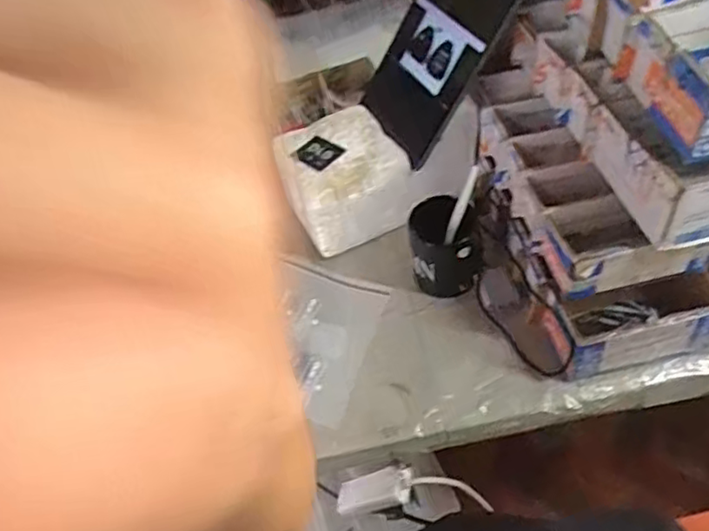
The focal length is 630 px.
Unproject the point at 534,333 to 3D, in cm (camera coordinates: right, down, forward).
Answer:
(21.0, 7.9, 73.4)

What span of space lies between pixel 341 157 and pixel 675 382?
0.467m

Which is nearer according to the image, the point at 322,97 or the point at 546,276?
the point at 546,276

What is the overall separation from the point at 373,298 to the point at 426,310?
0.234 ft

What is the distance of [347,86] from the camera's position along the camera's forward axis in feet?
3.499

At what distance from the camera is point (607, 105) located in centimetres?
60.5

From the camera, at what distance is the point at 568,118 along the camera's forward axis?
0.694 m

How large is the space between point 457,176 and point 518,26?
7.73 inches

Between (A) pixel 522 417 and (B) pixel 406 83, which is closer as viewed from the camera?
(A) pixel 522 417

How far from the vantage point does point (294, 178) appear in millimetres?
789

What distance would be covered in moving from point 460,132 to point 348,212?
17.0cm

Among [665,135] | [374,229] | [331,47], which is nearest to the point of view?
[665,135]

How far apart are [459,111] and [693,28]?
10.65 inches

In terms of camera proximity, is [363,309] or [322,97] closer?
[363,309]

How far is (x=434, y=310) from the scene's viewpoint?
76.5 centimetres

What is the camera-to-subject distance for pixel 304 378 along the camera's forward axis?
2.387 feet

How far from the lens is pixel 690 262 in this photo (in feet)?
2.065

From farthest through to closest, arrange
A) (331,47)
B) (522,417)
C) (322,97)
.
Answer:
1. (331,47)
2. (322,97)
3. (522,417)

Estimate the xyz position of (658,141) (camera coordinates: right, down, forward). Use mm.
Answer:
(289, -118, 598)

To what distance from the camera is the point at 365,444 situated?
668 mm

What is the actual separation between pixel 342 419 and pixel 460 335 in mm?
170

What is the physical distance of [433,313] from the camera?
76.2cm

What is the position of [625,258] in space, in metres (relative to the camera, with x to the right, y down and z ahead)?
(0.255, -0.006, 0.591)
